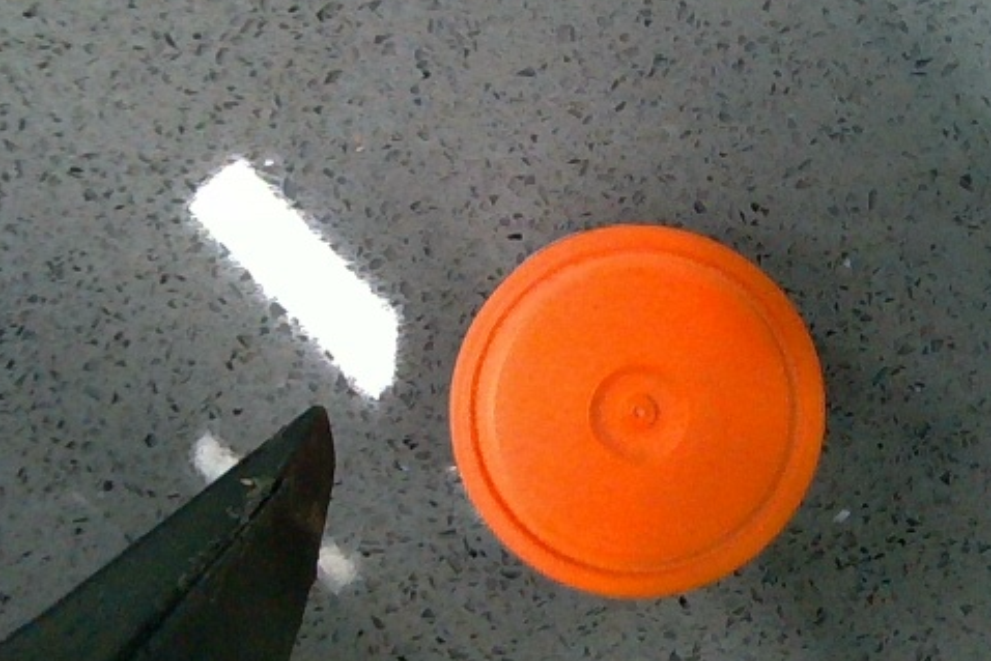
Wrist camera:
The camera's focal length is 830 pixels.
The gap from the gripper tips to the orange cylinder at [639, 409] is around 0.004 metres.
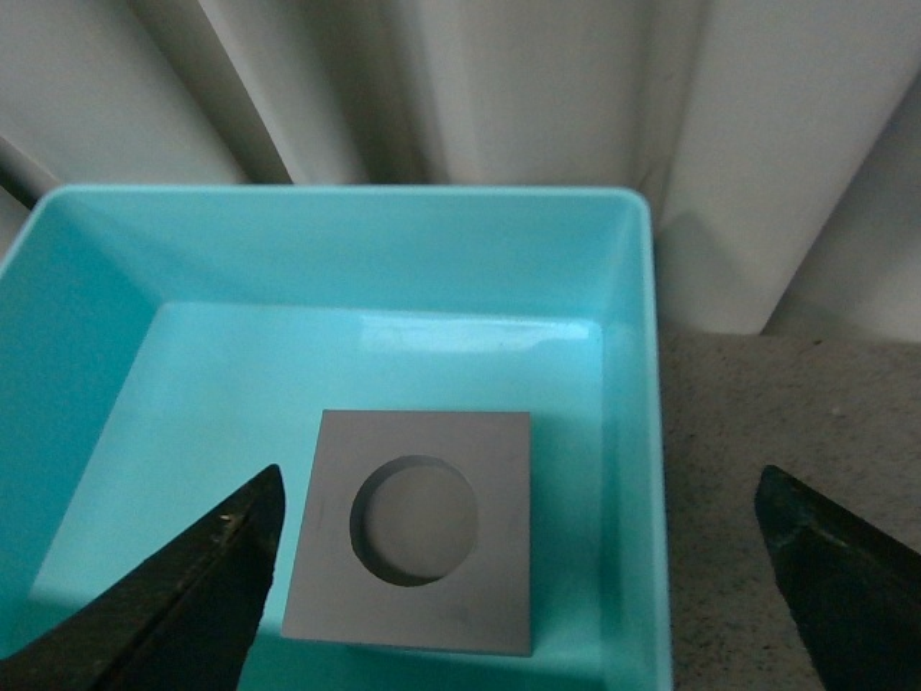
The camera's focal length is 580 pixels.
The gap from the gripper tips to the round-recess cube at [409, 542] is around 0.140 metres.
